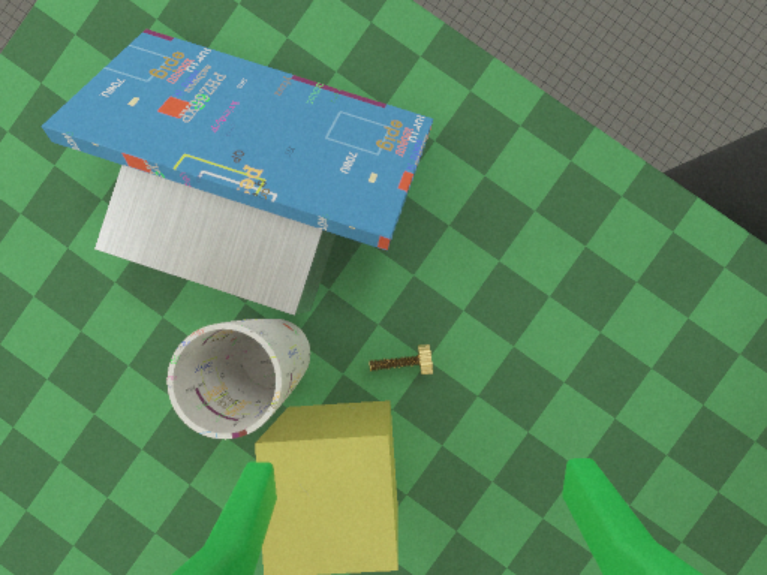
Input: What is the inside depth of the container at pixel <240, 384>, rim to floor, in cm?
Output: About 6 cm.
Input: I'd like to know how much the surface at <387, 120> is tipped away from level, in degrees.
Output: About 30 degrees.
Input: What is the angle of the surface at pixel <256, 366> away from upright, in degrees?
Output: About 90 degrees.
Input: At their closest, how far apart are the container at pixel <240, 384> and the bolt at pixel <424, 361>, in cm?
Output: About 3 cm.
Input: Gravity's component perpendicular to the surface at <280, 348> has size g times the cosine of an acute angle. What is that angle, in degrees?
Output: About 89 degrees.
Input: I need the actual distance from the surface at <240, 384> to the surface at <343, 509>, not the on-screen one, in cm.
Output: About 8 cm.
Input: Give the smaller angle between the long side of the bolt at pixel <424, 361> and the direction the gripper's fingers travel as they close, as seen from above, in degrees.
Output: About 6 degrees.
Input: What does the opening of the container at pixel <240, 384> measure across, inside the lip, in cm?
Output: About 4 cm.
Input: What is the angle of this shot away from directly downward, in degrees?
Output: About 2 degrees.
